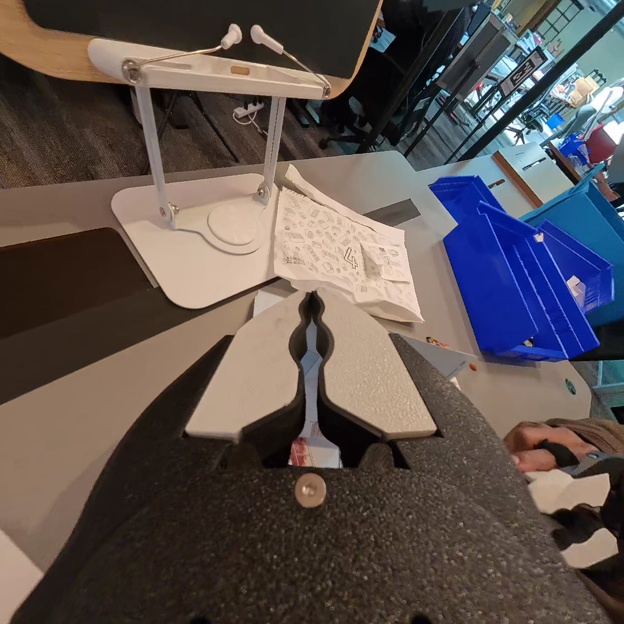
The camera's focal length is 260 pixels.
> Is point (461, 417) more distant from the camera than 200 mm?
no
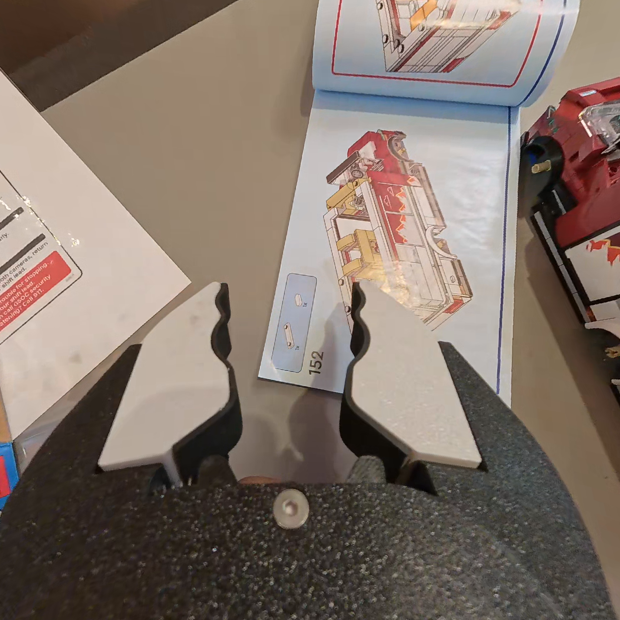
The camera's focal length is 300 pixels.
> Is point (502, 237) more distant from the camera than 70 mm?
yes
